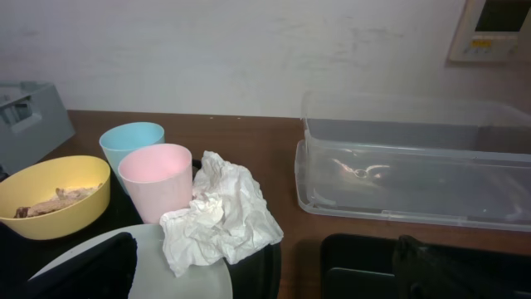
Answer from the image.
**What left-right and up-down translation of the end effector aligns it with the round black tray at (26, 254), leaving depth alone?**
Left by 10.0in; down by 5.9in.

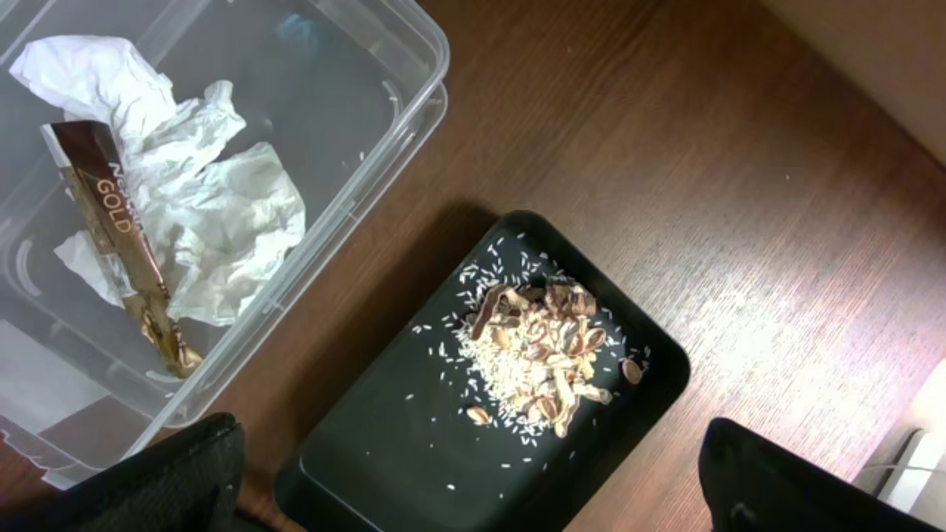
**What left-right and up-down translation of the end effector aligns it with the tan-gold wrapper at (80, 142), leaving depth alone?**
Left by 8.9in; up by 0.8in.

